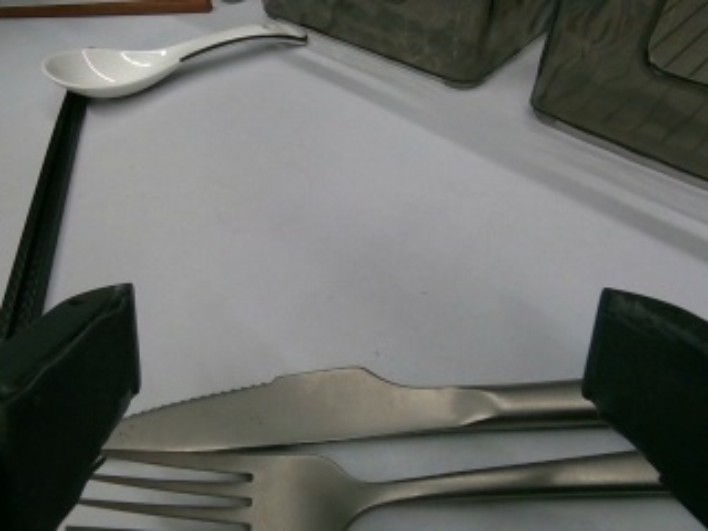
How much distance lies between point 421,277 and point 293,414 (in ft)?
0.194

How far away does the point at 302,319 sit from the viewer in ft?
0.491

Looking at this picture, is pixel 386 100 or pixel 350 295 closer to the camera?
pixel 350 295

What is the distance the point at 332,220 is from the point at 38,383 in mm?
126

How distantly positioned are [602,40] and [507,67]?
64mm

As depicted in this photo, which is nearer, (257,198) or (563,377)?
(563,377)

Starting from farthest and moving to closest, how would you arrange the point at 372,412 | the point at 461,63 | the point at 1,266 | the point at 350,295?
the point at 461,63 > the point at 1,266 > the point at 350,295 > the point at 372,412

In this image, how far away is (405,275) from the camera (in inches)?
6.21

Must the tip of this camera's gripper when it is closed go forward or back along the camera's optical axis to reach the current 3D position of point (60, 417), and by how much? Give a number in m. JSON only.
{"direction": "back", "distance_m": 0.051}

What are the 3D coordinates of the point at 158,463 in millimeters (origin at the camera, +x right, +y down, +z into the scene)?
(-52, 53, 124)

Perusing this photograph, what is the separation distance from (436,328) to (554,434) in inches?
1.59

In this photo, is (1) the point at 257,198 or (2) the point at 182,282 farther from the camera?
(1) the point at 257,198

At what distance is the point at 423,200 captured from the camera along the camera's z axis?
0.583 ft

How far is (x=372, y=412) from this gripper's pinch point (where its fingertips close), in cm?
3.7

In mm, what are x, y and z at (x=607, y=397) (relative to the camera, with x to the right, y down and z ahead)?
(43, 22, 86)

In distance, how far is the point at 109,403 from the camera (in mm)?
75

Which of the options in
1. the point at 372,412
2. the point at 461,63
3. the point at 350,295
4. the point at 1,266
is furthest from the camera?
the point at 461,63

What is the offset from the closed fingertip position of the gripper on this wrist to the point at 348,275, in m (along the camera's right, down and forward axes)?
(-0.001, -0.003, 0.047)

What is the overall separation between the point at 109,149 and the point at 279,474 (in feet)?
0.569

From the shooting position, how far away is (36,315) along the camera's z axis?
0.512 ft

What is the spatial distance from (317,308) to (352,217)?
1.59 inches

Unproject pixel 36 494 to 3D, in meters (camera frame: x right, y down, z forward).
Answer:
(-0.040, 0.029, 0.057)

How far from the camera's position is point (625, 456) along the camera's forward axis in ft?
0.382

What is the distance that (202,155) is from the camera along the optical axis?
0.206m

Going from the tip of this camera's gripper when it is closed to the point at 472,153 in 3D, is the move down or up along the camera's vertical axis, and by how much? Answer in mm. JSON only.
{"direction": "up", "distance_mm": 50}

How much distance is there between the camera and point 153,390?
13.8 centimetres

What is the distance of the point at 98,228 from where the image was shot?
7.21 inches
